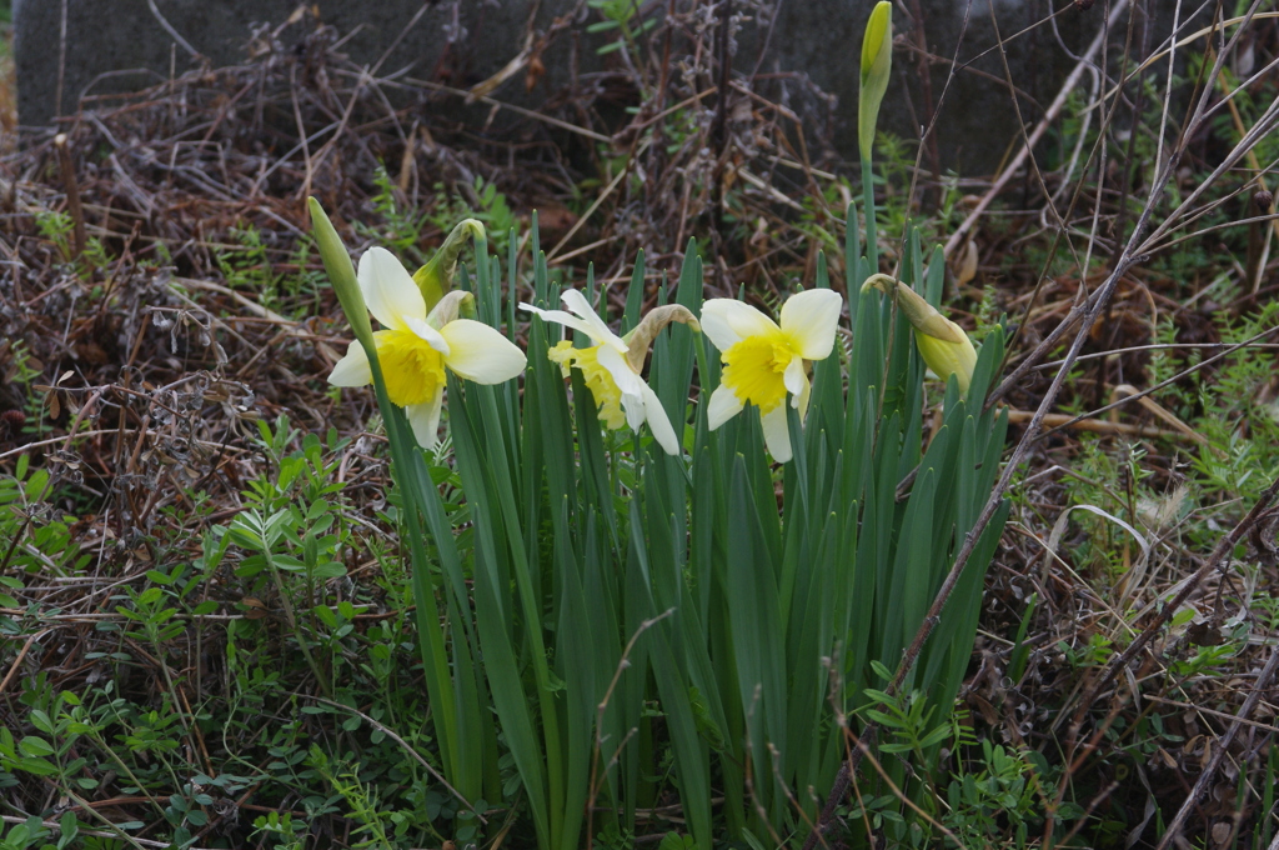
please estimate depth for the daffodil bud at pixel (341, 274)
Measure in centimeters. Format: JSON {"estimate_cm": 58.6}
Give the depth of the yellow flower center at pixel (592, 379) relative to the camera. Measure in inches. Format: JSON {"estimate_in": 24.6}
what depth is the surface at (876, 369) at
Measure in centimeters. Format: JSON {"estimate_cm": 73.4}
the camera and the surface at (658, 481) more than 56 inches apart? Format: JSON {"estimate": false}
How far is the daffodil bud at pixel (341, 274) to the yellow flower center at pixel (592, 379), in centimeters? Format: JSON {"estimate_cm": 12.3}
